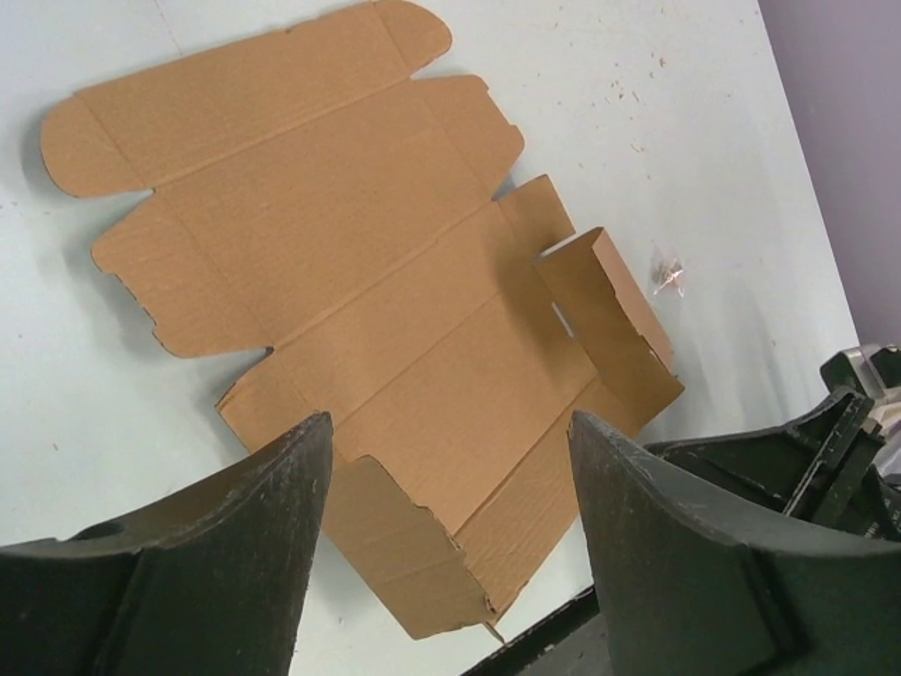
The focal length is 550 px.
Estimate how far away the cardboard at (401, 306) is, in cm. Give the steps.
True span: about 33.1 cm
Opposite edges: (197, 54), (573, 518)
Span in pixels = sqrt((573 - 197)^2 + (518 - 54)^2) = 597 px
Distance = focal length * true span / span in pixels = 550 * 33.1 / 597 = 30.5 cm
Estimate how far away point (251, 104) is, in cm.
27.8
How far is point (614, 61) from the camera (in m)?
0.456
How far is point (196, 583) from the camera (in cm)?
7.3
